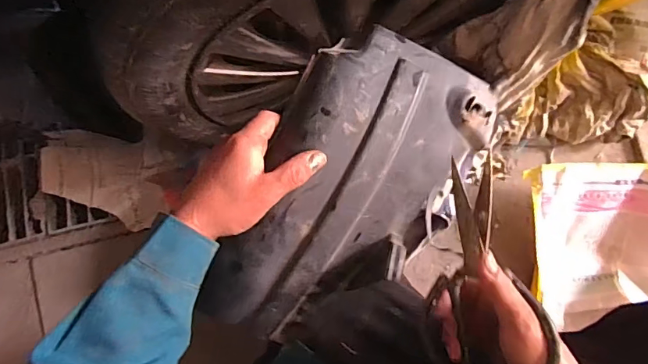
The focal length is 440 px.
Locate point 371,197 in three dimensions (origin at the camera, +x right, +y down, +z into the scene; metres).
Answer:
(0.048, 0.015, 0.446)

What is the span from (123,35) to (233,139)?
15.5 cm

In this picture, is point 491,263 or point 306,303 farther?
point 306,303

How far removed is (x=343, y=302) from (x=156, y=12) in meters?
0.42

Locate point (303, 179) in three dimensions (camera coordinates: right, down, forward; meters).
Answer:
(-0.020, -0.003, 0.420)

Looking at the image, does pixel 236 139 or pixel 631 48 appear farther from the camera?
pixel 631 48

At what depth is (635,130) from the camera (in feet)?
2.60

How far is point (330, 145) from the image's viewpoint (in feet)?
1.44

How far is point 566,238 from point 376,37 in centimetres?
57.1

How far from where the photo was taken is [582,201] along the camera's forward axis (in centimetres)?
78.3

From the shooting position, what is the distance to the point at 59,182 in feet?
3.05

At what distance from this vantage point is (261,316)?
0.48 m

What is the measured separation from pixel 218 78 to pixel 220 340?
48.5cm

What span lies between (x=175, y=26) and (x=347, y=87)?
0.17 meters

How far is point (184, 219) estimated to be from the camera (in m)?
0.40

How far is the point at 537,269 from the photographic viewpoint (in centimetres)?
80.1

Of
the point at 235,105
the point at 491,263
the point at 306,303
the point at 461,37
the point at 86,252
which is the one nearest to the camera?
the point at 491,263

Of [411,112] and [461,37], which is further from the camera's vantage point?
[461,37]

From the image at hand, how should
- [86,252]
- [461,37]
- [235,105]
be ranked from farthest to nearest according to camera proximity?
1. [86,252]
2. [235,105]
3. [461,37]

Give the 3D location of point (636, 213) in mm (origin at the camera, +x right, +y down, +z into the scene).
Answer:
(553, 56, 778)

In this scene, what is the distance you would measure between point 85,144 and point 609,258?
105.5 centimetres

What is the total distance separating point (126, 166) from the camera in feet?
2.93

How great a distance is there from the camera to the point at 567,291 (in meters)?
0.82
